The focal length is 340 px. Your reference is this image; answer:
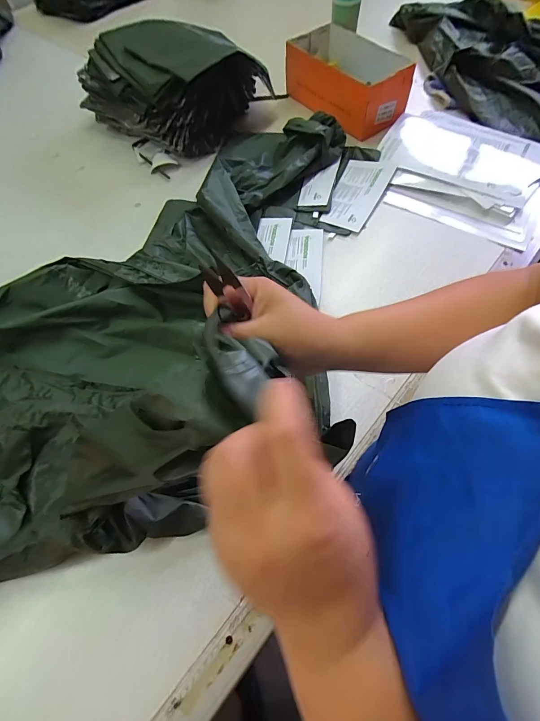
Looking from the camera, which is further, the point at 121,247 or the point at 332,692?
the point at 121,247

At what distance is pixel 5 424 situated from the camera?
498 mm

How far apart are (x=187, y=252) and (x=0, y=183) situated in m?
0.58

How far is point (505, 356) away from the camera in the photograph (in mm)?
190

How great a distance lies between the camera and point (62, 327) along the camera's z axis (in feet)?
1.85

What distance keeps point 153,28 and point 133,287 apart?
2.081 feet

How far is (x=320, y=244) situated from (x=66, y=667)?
741 millimetres

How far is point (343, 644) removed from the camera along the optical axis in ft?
0.52

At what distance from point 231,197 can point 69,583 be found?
0.69 meters

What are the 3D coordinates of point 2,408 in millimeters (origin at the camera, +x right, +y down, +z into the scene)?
(-395, 71, 500)

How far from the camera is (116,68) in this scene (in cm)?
76.2

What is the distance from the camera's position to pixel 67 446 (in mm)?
502

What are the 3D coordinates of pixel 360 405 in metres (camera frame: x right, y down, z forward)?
(0.140, 0.069, 0.520)

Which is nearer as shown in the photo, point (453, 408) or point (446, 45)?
point (453, 408)

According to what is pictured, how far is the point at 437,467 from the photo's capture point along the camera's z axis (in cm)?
18.6

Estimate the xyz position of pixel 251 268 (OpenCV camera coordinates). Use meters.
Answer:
(-0.032, -0.163, 0.596)

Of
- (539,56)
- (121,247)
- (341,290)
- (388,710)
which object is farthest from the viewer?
(539,56)

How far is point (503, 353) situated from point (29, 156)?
114.8cm

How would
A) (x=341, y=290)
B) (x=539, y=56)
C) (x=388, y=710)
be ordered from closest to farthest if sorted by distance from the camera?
1. (x=388, y=710)
2. (x=341, y=290)
3. (x=539, y=56)

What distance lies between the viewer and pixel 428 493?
0.18 metres

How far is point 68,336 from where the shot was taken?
57.2cm

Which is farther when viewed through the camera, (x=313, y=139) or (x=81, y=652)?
(x=313, y=139)

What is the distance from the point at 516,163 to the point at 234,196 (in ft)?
2.50
